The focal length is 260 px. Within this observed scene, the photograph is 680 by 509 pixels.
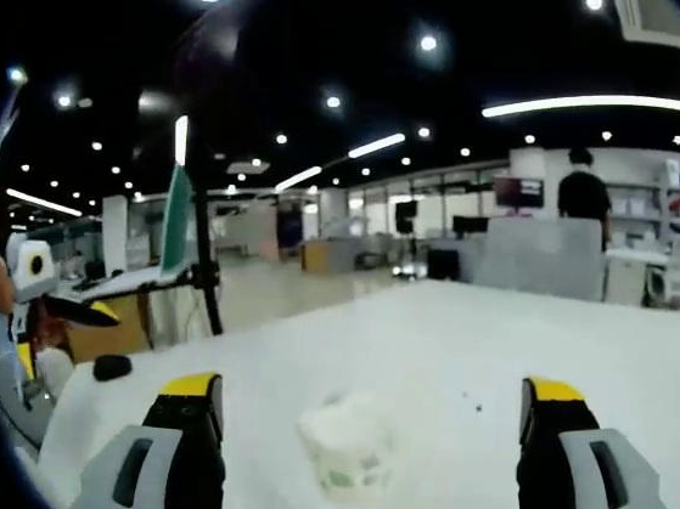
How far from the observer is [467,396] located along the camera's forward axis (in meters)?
0.267

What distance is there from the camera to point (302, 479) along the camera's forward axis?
0.554 feet

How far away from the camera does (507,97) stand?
98.32 inches

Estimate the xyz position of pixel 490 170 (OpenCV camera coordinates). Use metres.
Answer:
(3.328, -1.949, 4.867)

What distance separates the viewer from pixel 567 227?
591 mm

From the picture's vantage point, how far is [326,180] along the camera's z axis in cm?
593.9

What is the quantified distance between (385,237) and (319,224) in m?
1.570

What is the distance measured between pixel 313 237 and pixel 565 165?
18.085 ft

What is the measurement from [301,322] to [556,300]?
74.1 cm

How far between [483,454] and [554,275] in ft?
2.370

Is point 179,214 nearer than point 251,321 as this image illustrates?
Yes

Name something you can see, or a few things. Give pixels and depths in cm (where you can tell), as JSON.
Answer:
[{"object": "paper cup", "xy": [347, 444], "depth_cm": 14.2}, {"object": "tripod stand", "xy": [204, 263], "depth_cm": 62.7}, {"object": "standing person", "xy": [584, 196]}]

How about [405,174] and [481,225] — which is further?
[405,174]

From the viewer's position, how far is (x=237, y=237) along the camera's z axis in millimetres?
6072

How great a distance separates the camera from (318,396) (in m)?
0.311

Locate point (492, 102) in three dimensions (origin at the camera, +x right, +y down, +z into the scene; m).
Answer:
(2.089, -2.238, 2.747)

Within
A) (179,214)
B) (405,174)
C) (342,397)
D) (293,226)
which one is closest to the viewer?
(342,397)

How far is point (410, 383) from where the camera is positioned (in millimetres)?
324
